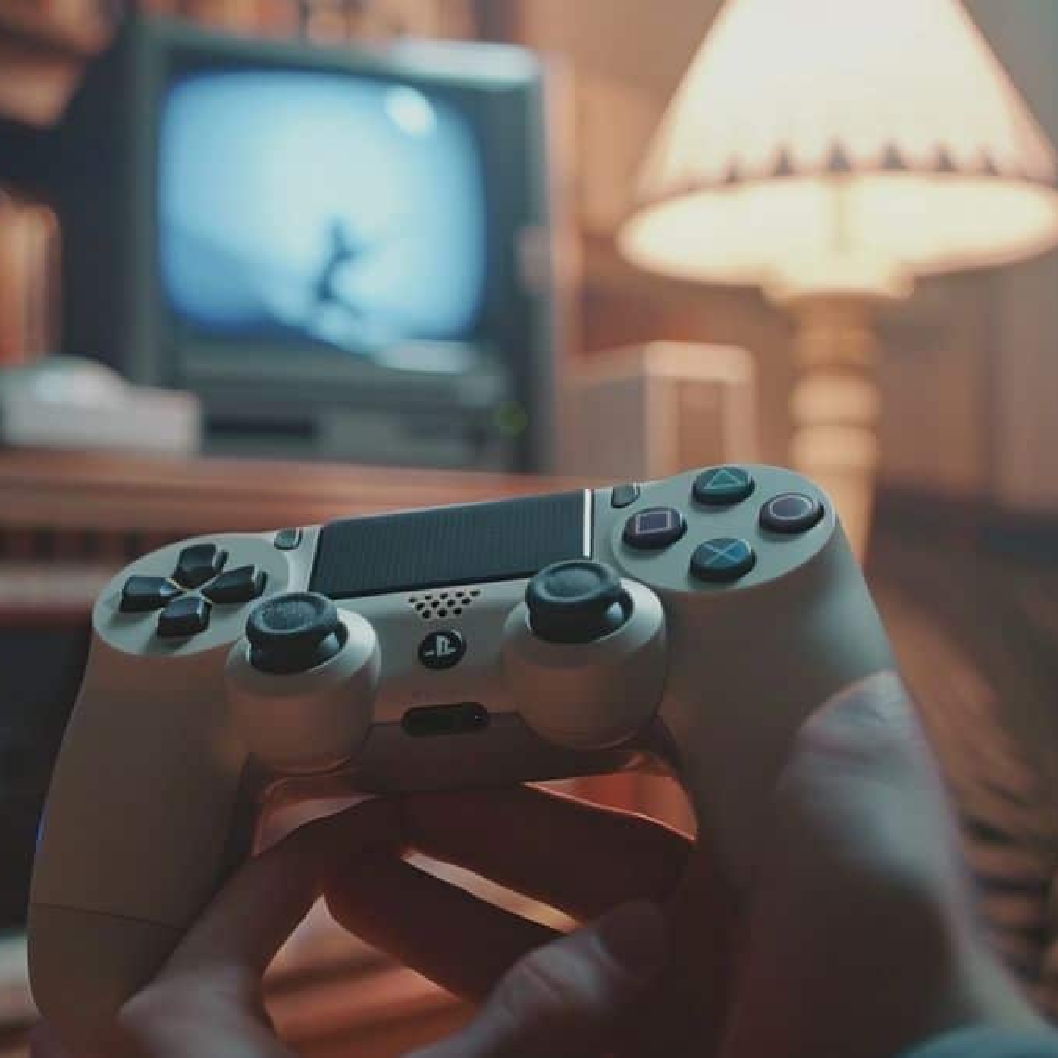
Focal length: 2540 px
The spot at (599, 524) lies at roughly 47 cm from the camera.
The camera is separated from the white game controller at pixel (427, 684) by 47 cm.
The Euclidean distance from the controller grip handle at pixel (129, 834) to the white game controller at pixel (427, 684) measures 6 cm.
